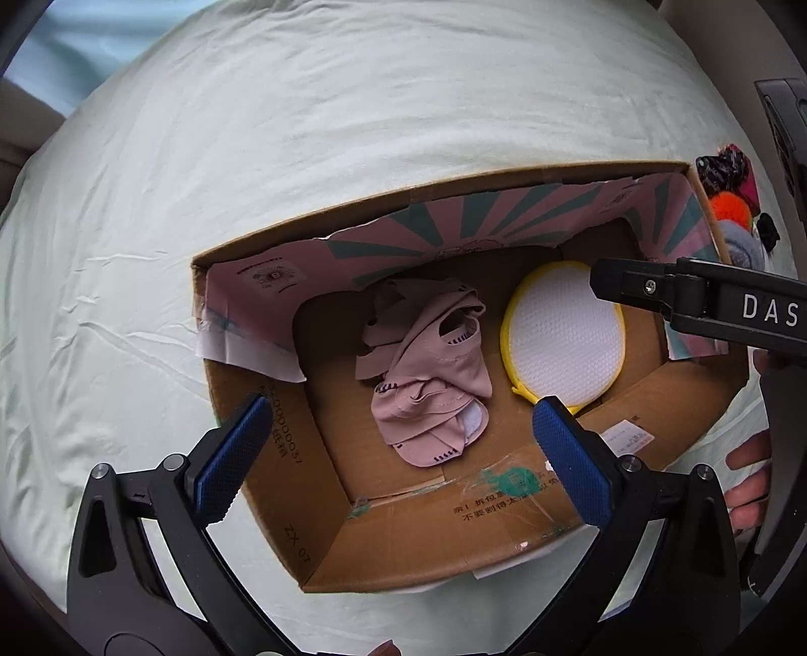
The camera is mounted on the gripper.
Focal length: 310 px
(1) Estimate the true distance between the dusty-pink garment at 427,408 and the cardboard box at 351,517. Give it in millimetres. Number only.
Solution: 90
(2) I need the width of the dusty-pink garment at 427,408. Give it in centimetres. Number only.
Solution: 7.9
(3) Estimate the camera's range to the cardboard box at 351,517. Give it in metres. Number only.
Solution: 0.167
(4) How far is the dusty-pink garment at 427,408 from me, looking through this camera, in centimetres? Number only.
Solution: 18.2
